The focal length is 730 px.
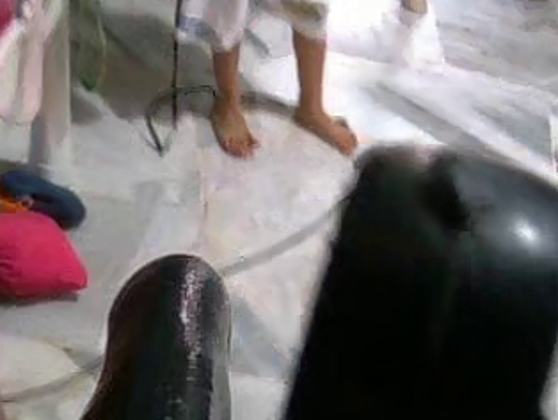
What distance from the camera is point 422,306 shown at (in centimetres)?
6.0

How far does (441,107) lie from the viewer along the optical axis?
162.9 centimetres

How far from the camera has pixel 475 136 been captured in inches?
61.99

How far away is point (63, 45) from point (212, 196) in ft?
1.168

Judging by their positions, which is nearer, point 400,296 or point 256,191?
point 400,296

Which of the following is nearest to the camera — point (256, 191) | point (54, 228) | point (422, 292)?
point (422, 292)

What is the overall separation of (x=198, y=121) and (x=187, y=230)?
0.971 feet

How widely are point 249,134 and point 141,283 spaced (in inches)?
51.19

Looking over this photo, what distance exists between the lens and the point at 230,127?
1366 millimetres

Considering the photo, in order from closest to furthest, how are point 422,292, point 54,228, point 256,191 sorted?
point 422,292, point 54,228, point 256,191

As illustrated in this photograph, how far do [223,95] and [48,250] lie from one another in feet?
1.638

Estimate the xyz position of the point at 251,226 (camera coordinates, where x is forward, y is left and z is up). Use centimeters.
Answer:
(121.8, 4.7, -3.0)

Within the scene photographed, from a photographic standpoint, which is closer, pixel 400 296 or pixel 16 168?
pixel 400 296

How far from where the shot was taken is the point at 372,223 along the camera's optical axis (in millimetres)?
62

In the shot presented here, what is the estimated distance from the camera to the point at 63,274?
999 millimetres

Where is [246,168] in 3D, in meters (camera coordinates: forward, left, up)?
(1.327, 0.061, 0.074)

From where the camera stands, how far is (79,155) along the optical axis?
1252 millimetres

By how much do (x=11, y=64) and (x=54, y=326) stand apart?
371 millimetres

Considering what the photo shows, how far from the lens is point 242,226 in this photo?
47.73 inches

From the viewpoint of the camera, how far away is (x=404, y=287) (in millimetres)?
61

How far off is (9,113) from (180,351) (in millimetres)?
806

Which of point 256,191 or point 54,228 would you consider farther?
point 256,191

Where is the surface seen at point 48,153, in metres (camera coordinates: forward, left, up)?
(1.138, 0.364, 0.087)
